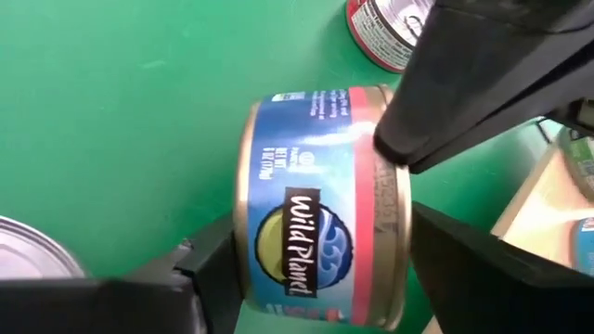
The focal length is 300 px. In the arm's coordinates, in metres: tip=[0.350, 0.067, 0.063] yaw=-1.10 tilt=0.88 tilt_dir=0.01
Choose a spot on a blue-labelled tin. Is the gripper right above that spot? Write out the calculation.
Blue-labelled tin: pixel (319, 209)
Going straight down, the gripper lands at: (324, 217)
Gap right in the picture ≈ -0.018 m
Gap up in the picture ≈ -0.005 m (measured parallel to the ground, though from here the point appears above the landing spot)
Picture right, in the arm's axes = (cos(yaw), sin(yaw)) = (cos(-1.10), sin(-1.10)) = (0.454, -0.891)
Picture up, in the arm's axes = (-sin(yaw), cos(yaw)) = (0.891, 0.454)
Move = gap right × picture right + gap up × picture up = -0.018 × (0.454, -0.891) + (-0.005) × (0.891, 0.454) = (-0.013, 0.014) m
Goal = tip + move = (0.350, 0.067) + (-0.013, 0.014) = (0.337, 0.081) m
Length of the move = √((-0.013)² + 0.014²) = 0.019 m
Lined up (within 0.02 m)? 0.019 < 0.02, so yes
